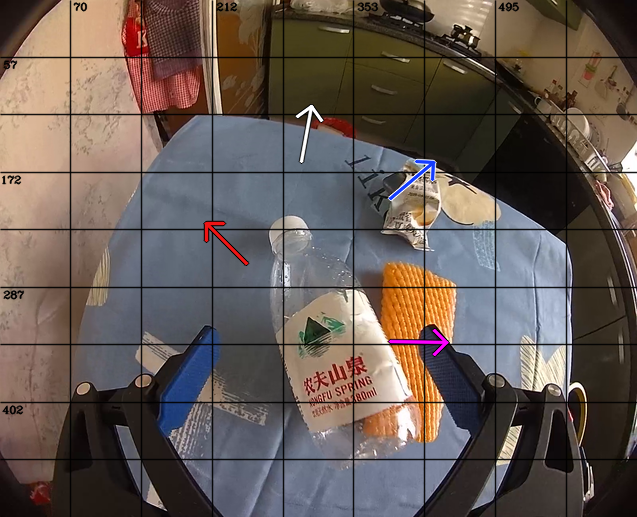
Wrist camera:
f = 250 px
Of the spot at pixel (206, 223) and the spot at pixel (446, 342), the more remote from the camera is the spot at pixel (206, 223).
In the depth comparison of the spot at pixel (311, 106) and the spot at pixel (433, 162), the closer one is the spot at pixel (311, 106).
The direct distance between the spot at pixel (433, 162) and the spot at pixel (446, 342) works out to 166.2 cm.
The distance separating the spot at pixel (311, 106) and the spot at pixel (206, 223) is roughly 133.1 cm.
